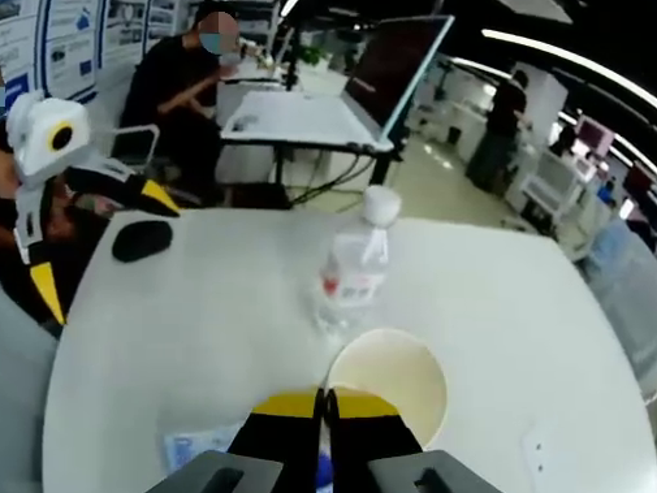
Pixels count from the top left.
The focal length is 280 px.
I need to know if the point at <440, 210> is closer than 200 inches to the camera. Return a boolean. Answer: true
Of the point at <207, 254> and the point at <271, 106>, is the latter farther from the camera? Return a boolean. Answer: true
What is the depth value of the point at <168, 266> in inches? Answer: 13.1
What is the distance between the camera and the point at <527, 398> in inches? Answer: 10.9
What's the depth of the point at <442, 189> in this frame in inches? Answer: 106.9
